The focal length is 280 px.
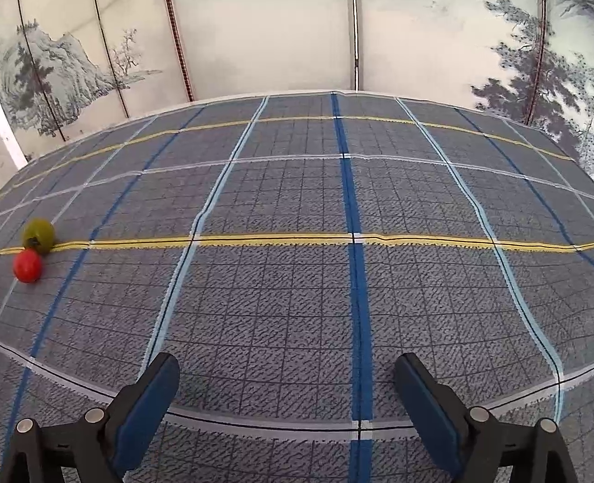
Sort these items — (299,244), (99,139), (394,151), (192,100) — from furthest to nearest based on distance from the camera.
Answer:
(192,100) > (99,139) > (394,151) > (299,244)

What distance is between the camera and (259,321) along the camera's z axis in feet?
0.43

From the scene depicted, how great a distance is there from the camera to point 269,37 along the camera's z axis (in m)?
0.61

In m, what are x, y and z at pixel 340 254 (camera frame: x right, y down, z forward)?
(0.025, 0.007, 0.160)

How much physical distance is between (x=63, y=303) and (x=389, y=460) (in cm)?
21.9

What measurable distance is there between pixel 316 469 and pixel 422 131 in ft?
1.09

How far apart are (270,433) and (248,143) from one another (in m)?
0.26

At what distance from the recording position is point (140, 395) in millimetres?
70

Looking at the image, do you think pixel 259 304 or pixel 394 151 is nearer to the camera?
pixel 259 304

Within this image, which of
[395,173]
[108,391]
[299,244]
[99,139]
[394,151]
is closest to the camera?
[108,391]

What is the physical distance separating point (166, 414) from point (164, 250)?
4.25 inches

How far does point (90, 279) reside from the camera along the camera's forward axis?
0.16 meters

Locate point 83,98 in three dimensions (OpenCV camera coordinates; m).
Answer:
(-0.962, -0.708, 0.897)

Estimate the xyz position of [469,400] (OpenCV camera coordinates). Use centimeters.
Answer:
(7.8, 6.7, 9.3)

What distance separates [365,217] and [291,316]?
0.281ft

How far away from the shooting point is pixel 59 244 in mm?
196

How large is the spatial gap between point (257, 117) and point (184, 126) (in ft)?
0.35

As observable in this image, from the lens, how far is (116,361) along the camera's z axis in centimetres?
11.7

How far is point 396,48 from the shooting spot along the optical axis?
0.57 m

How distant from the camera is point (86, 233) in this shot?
200mm

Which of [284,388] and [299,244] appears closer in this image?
[284,388]

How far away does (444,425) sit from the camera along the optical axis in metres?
0.06

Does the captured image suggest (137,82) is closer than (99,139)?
No
